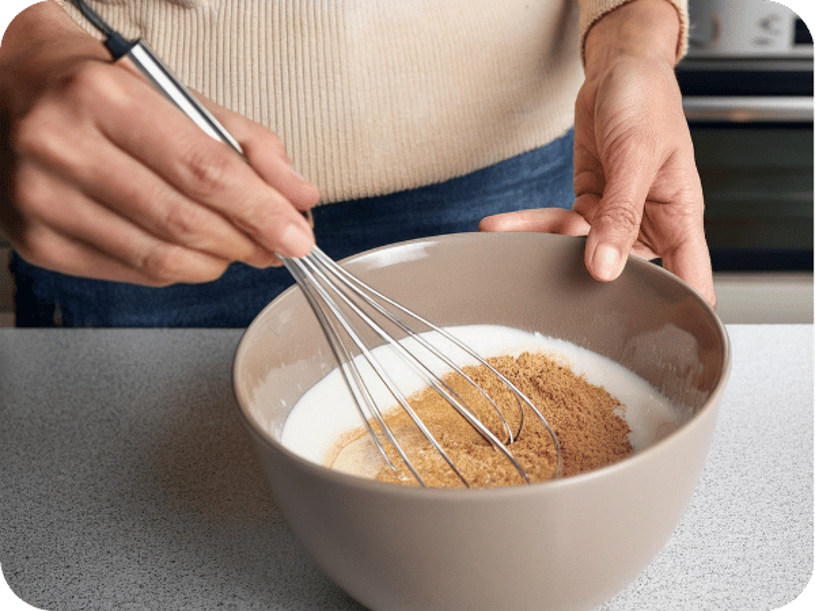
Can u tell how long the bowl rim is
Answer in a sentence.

The maximum extent of the bowl rim is roughly 8.5 inches.

